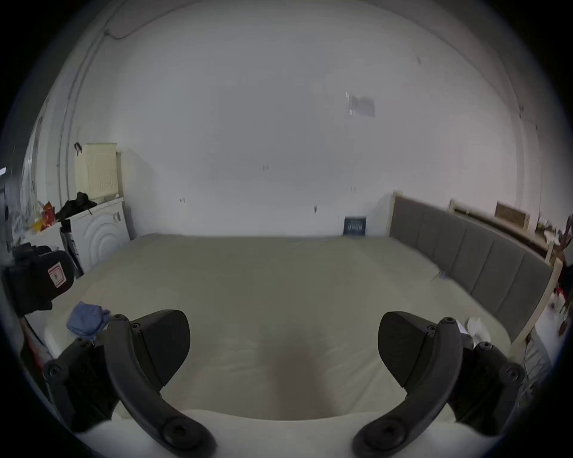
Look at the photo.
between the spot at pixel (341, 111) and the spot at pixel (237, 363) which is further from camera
The spot at pixel (341, 111)
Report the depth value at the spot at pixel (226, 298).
About 514 millimeters
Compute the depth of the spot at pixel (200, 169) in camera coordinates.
About 1033 millimeters
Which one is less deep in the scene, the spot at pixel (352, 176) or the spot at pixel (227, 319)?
The spot at pixel (227, 319)
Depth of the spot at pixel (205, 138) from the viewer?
About 953 millimeters
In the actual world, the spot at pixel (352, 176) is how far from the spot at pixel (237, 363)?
About 1182 millimeters
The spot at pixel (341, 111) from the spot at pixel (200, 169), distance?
About 1032 millimeters
